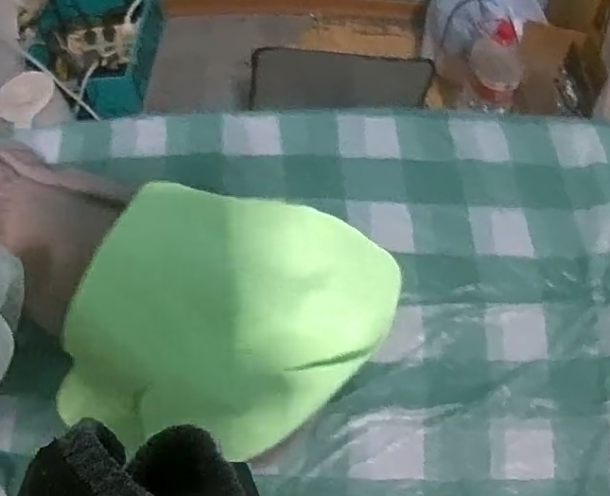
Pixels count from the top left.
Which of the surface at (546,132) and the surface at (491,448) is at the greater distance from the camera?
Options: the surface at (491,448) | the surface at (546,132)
the surface at (546,132)
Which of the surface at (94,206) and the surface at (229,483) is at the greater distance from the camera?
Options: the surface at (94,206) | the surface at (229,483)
the surface at (94,206)
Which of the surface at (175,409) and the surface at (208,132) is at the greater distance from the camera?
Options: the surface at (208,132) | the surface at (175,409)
the surface at (208,132)
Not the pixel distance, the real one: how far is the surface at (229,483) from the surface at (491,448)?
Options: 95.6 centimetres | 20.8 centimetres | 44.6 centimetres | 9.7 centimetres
20.8 centimetres
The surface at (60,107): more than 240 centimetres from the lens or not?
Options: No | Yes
No
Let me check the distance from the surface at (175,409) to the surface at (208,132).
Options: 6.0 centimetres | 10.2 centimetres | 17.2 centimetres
17.2 centimetres
